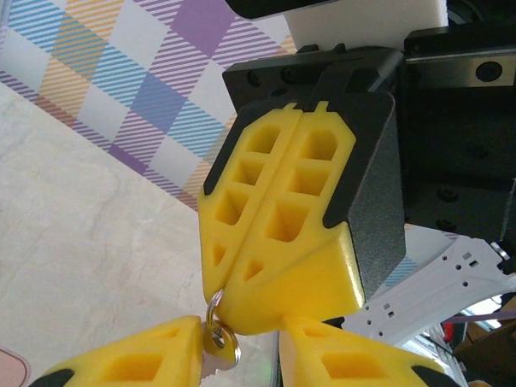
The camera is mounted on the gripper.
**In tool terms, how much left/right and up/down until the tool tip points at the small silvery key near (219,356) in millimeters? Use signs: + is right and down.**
(-6, 3)

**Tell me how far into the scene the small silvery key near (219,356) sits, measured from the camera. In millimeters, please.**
89

